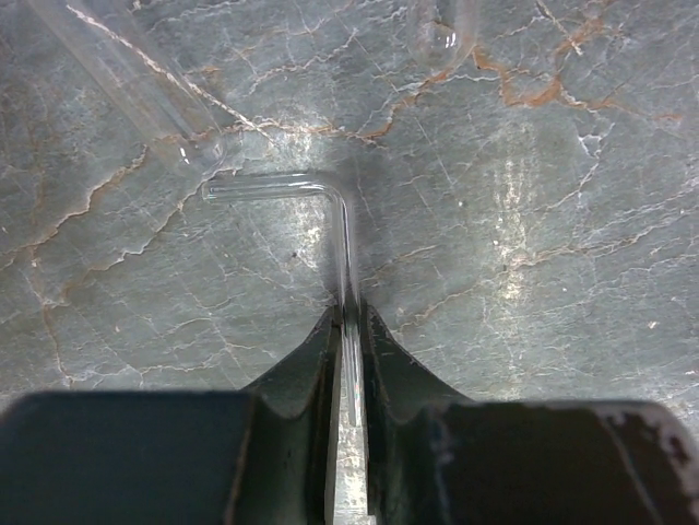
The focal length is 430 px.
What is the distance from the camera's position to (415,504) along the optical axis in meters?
0.041

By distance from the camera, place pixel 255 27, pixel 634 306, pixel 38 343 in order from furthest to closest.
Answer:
pixel 38 343 → pixel 634 306 → pixel 255 27

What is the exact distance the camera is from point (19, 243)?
0.151m

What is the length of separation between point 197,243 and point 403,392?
0.097m

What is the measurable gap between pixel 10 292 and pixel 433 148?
0.535 feet

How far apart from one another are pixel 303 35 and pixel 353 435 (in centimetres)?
14.5

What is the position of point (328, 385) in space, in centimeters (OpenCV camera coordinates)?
(-0.6, 2.5, 8.6)

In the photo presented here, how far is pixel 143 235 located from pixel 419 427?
0.449 ft

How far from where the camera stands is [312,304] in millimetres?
151

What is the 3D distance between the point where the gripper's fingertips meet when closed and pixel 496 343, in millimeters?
53

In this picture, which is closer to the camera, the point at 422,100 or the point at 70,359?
the point at 422,100

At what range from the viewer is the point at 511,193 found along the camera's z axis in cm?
13.1

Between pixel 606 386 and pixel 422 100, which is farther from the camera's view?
pixel 606 386

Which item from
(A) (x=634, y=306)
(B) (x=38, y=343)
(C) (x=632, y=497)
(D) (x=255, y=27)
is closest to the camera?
(C) (x=632, y=497)

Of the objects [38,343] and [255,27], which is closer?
[255,27]

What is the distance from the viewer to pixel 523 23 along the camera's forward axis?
0.373ft

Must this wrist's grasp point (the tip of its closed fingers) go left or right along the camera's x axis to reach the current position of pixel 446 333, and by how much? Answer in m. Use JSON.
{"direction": "right", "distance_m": 0.034}

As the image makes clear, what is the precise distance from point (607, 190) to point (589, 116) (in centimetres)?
2.3

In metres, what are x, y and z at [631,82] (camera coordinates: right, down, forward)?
(0.076, -0.050, 0.117)

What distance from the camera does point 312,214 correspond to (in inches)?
5.46

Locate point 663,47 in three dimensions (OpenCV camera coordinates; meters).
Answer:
(0.082, -0.058, 0.113)

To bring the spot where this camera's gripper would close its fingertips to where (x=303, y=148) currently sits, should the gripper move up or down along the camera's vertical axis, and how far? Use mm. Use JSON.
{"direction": "up", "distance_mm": 55}

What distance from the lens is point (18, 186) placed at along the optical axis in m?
0.143

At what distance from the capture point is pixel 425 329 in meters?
0.152

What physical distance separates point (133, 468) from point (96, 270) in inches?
5.73

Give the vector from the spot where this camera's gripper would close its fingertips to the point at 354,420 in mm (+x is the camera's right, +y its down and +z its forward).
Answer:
(1, 43, 21)

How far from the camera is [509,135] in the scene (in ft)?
0.409
